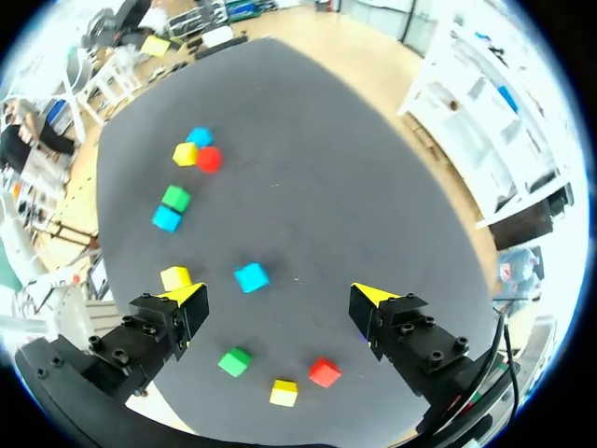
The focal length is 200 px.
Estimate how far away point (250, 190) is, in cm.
30.9
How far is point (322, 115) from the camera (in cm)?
35.0
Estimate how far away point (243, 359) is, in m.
0.217
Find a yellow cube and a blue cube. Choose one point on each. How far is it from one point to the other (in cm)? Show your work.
Yellow cube: at (174, 277), depth ≈ 24.3 cm
Blue cube: at (251, 276), depth ≈ 24.3 cm
Gap in the image plane ≈ 11.6 cm
Depth gap = 24.3 - 24.3 = 0.0 cm
Distance = sqrt(gap in the image plane^2 + depth gap^2) = sqrt(11.6^2 + 0.0^2) = 11.6 cm
